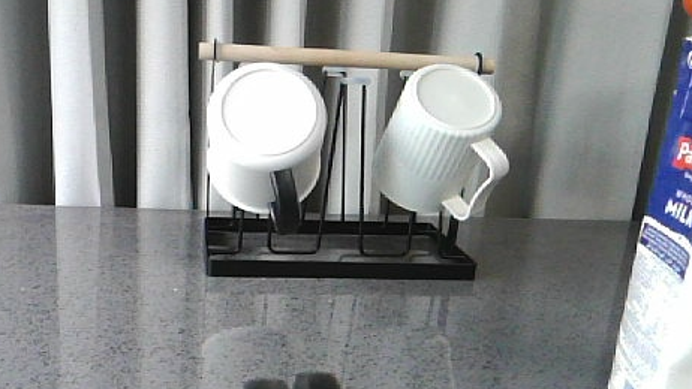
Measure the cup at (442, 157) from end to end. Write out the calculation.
True size: about 11.6 cm
Opposite edges: (417, 212), (479, 79)
Size in the image = sqrt((479 - 417)^2 + (212 - 79)^2) = 147 px
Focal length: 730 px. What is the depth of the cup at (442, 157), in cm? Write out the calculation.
Depth = focal length * true size / size in the image = 730 * 11.6 / 147 = 57.6 cm
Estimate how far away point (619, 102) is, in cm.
80.1
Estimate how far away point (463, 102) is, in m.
0.56
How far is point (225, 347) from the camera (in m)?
0.46
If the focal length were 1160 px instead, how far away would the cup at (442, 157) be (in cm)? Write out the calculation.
Depth = focal length * true size / size in the image = 1160 * 11.6 / 147 = 91.5 cm
